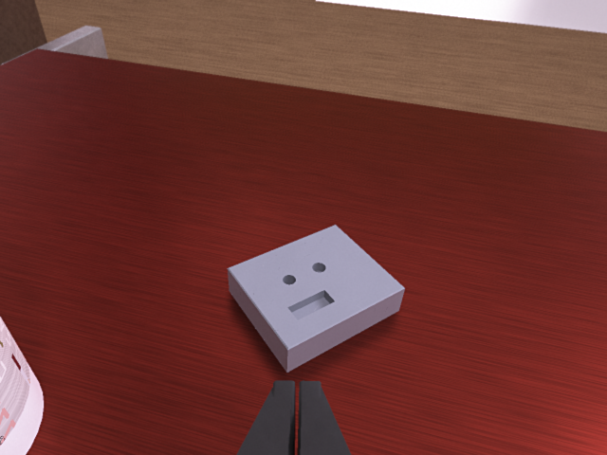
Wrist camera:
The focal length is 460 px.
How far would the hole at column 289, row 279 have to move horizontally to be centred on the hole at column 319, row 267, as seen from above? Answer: 0.6in.
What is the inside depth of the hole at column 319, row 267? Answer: 0.2in.
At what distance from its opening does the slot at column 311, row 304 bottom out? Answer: 0.2in.
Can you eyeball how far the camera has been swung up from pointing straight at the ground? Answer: 50°.
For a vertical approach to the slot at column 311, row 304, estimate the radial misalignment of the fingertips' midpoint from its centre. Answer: 2.6in.
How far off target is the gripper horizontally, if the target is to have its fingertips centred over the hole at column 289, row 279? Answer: 3.2in.
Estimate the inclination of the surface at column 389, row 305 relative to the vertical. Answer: 0°.
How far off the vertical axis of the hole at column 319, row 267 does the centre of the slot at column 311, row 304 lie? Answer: 0.9in.
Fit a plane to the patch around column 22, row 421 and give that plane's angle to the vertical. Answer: 1°.
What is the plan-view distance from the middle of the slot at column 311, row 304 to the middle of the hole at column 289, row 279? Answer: 0.7in.
